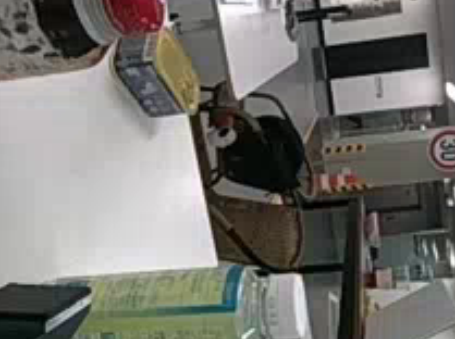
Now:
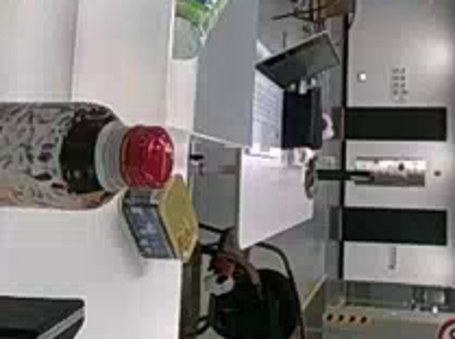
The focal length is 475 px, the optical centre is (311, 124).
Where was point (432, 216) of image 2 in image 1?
[412, 41]
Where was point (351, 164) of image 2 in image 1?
[326, 1]
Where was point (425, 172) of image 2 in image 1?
out of view
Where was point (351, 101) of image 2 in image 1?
out of view
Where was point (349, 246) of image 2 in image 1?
[336, 83]
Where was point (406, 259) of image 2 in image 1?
[391, 86]
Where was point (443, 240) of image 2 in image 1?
[425, 62]
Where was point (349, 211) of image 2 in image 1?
[331, 50]
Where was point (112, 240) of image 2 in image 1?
[114, 105]
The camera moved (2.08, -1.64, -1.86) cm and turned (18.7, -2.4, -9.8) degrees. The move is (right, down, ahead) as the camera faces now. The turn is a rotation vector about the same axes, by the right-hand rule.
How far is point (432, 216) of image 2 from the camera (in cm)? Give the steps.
In image 1: (412, 41)
Lens distortion: small
Without the rotation = (412, 41) rotated by (-18.7, 2.4, 9.8) degrees = (433, 217)
Disparity in x = 433 - 432 = 1 px, too small to triangulate
Estimated depth ≈ 750.8 cm
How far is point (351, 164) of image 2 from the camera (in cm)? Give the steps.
In image 1: (326, 1)
Lens distortion: small
Without the rotation = (326, 1) rotated by (-18.7, 2.4, 9.8) degrees = (352, 164)
Disparity in x = 352 - 351 = 1 px, too small to triangulate
Estimated depth ≈ 761.8 cm
